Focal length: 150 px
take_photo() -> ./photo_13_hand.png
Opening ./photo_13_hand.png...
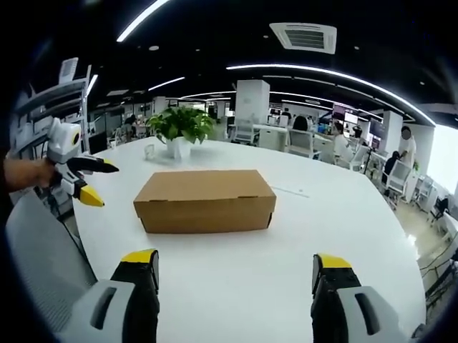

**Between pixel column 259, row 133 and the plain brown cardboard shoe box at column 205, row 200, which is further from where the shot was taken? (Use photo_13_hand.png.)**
pixel column 259, row 133

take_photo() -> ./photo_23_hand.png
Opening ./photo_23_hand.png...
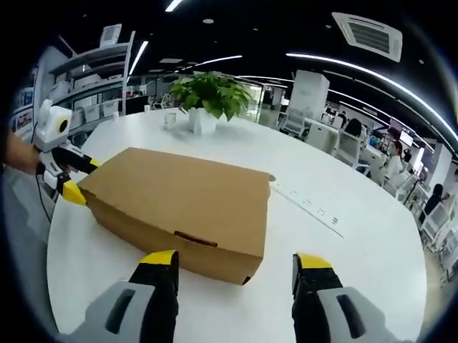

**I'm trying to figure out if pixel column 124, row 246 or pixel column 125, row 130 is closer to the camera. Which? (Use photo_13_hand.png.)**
pixel column 124, row 246

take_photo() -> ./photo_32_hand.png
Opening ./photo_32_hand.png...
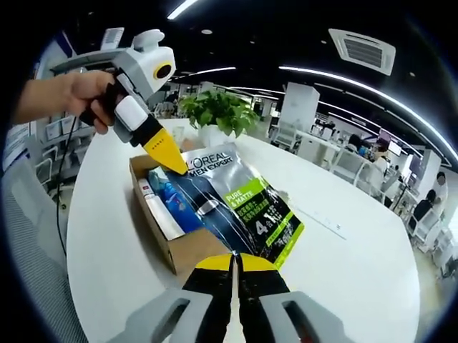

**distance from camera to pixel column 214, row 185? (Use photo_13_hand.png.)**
about 0.33 m

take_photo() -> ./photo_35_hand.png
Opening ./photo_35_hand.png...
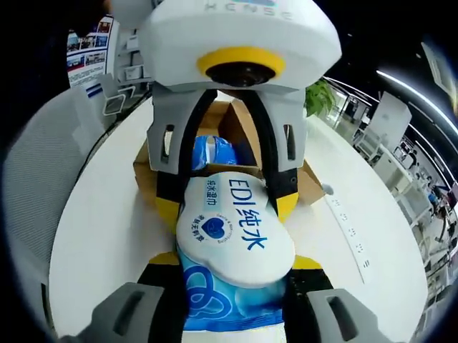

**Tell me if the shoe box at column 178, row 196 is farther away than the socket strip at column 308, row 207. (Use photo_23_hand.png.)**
no

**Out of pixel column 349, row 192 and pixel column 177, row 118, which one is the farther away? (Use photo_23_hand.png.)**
pixel column 177, row 118

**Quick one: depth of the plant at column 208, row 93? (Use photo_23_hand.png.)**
about 0.55 m

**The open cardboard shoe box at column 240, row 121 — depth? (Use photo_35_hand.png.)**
about 0.28 m

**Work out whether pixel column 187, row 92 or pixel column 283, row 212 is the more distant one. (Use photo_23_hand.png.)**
pixel column 187, row 92

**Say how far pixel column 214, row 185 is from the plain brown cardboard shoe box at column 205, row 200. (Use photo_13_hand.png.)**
about 0.06 m

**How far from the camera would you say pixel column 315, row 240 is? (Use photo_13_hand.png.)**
about 0.30 m

